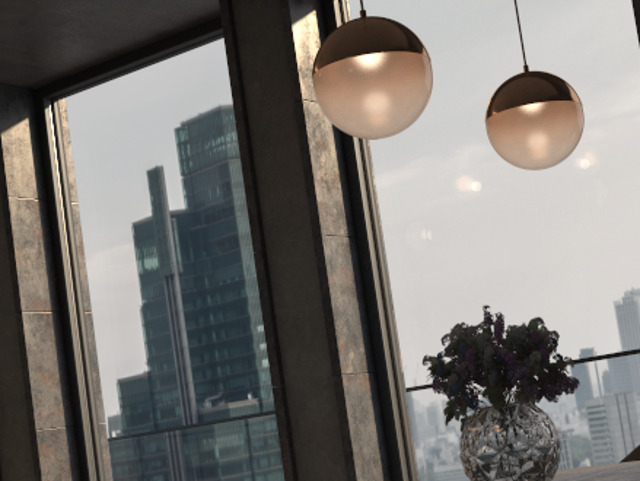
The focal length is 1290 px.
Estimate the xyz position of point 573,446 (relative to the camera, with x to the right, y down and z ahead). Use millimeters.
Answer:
(1017, 827, 5080)

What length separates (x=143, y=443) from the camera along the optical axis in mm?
6478

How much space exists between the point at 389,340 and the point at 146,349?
1.46 metres

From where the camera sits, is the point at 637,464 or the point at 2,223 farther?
the point at 2,223

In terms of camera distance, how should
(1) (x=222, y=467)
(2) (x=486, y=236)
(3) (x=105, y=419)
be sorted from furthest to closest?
(3) (x=105, y=419) → (1) (x=222, y=467) → (2) (x=486, y=236)

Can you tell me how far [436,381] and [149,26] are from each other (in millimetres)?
3935

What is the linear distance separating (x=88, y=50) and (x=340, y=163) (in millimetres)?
1567

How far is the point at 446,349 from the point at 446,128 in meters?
2.82

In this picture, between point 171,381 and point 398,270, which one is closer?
point 398,270

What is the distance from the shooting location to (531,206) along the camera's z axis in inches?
206

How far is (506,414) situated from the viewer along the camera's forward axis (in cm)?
265

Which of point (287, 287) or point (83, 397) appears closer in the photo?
point (287, 287)

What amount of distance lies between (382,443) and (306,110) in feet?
4.86

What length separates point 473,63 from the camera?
17.8 ft

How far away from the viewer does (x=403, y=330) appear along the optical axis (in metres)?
5.59

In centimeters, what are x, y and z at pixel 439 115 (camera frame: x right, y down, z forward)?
(51, -53, 552)

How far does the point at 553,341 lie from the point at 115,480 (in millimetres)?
4285

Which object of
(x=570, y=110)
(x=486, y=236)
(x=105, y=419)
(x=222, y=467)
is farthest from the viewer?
(x=105, y=419)

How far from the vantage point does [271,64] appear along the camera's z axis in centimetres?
574

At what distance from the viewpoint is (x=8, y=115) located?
6811 mm

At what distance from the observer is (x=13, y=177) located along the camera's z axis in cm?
675

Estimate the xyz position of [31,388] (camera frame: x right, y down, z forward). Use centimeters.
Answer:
(-145, 75, 655)

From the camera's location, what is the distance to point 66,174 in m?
6.88
